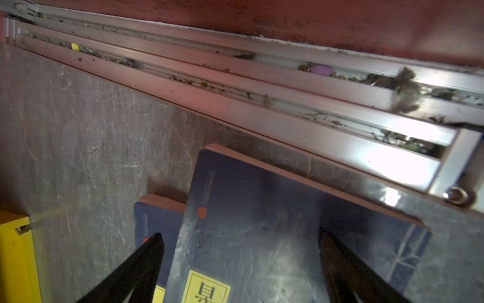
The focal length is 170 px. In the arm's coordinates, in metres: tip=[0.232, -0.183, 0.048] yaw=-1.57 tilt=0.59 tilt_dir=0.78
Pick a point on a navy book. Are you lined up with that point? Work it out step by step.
Navy book: pixel (258, 211)
Going straight down, the gripper lands at: (246, 231)
Error right in the picture ≈ 0.008 m
Error up in the picture ≈ 0.013 m
Picture right, in the arm's axes = (cos(yaw), sin(yaw)) = (cos(-1.57), sin(-1.57)) = (0.001, -1.000)
Picture up, in the arm's axes = (-sin(yaw), cos(yaw)) = (1.000, 0.001)
Move = error right * picture right + error up * picture up = 0.008 * (0.001, -1.000) + 0.013 * (1.000, 0.001) = (0.013, -0.008) m
Target = tip + move = (0.232, -0.183) + (0.013, -0.008) = (0.245, -0.191) m
Distance to move = sqrt(0.013^2 + (-0.008)^2) = 0.015 m
Lined up (within 0.02 m)? 0.015 < 0.02, so yes
